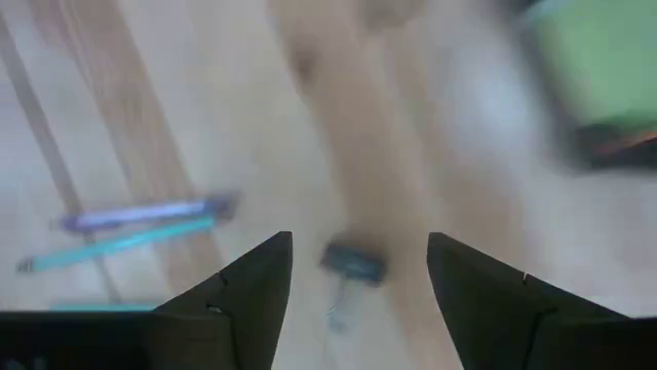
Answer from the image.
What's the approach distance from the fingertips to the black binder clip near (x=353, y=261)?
Around 6.3 cm.
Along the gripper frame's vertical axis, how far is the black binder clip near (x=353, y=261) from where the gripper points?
4.8 cm down.
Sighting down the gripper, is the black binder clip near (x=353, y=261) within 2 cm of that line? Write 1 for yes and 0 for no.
0
